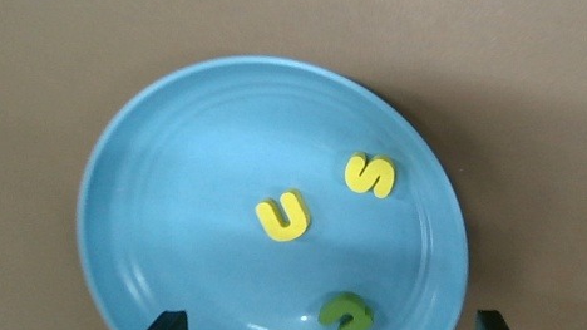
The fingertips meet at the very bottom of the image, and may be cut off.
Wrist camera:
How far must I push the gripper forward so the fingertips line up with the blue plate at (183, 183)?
About 91 millimetres.
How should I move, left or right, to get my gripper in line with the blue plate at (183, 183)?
Left.
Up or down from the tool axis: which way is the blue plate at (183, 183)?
Up.
